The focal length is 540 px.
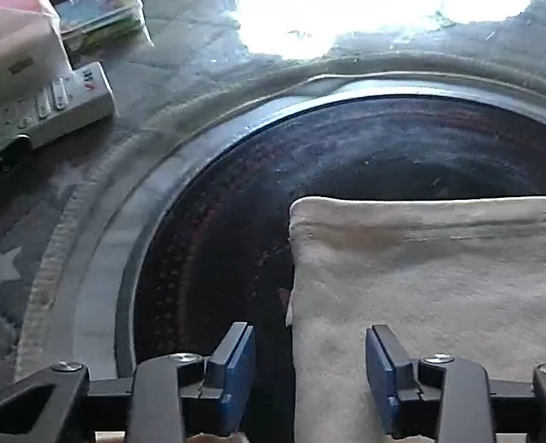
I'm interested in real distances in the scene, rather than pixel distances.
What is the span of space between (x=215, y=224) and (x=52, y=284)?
75 mm

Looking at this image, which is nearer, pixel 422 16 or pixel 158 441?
pixel 158 441

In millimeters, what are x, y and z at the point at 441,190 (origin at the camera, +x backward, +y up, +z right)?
(-222, 13, 73)

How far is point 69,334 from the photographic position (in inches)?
7.64

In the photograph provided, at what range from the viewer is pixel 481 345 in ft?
0.554

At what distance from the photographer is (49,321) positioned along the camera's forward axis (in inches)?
7.83

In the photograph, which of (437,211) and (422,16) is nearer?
(437,211)

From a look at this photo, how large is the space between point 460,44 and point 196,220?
0.195 meters

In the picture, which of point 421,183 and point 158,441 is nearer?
point 158,441

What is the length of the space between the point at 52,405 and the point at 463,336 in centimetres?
13.8

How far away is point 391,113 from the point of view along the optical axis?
0.857 ft

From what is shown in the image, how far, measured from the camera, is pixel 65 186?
0.251 m

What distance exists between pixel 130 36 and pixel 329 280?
250mm

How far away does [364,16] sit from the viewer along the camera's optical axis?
1.091 ft

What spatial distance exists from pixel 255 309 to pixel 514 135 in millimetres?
152

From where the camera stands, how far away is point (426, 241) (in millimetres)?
202

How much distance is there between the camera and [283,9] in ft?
1.148

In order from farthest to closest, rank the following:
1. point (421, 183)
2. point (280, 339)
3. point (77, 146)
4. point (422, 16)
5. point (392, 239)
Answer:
1. point (422, 16)
2. point (77, 146)
3. point (421, 183)
4. point (392, 239)
5. point (280, 339)

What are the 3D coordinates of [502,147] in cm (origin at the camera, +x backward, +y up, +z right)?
(-23.6, 3.5, 10.9)

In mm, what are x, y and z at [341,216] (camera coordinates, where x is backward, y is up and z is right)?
(-214, 2, 28)

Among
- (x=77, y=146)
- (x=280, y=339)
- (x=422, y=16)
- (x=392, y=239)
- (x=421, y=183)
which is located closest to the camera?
(x=280, y=339)

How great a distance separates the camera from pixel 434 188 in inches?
8.78

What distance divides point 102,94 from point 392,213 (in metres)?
0.167
